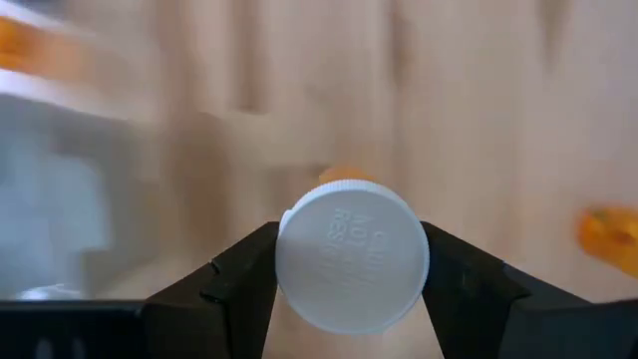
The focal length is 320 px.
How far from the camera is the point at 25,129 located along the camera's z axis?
0.864ft

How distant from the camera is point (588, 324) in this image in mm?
44

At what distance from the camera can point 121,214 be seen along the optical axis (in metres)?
0.26

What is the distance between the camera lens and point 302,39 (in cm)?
23.8

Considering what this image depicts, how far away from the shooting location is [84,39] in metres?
0.25

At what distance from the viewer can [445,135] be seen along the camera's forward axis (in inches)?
9.24

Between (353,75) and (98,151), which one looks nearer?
(353,75)

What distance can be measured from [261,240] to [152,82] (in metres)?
0.22

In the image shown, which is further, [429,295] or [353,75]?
[353,75]

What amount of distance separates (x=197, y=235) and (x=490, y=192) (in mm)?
227

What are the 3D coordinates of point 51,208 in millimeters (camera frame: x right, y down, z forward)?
(-226, 22, 267)

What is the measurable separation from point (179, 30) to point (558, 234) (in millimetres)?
322

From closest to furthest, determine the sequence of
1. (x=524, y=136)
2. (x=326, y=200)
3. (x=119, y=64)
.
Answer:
(x=326, y=200)
(x=524, y=136)
(x=119, y=64)

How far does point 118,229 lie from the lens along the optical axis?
0.863 ft

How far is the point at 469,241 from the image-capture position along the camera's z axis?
0.24 meters

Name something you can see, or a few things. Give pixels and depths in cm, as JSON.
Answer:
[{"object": "orange medicine bottle", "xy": [351, 268], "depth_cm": 9.1}]

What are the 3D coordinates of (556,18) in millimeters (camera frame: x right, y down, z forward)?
(163, -113, 221)

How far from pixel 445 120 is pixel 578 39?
0.341ft
